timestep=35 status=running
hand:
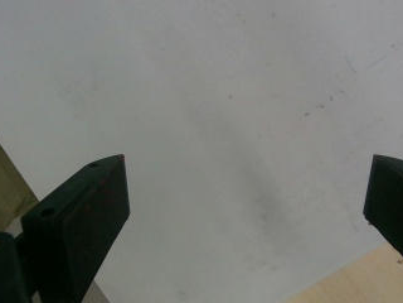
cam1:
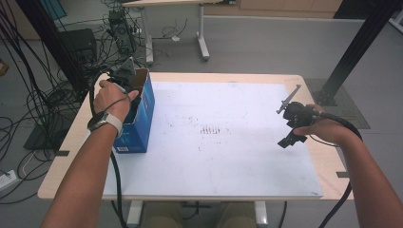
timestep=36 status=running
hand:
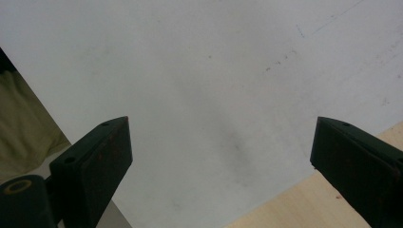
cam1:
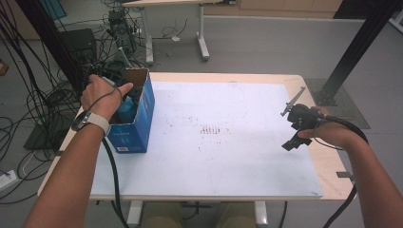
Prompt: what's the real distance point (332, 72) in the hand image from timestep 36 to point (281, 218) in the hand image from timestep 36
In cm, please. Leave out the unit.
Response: 16.3

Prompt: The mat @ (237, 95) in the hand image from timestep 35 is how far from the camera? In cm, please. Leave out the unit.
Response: 19.7

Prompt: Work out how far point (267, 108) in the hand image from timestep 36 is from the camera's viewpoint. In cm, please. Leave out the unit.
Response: 20.3

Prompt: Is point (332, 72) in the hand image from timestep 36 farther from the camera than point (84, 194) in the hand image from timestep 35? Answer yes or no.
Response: Yes

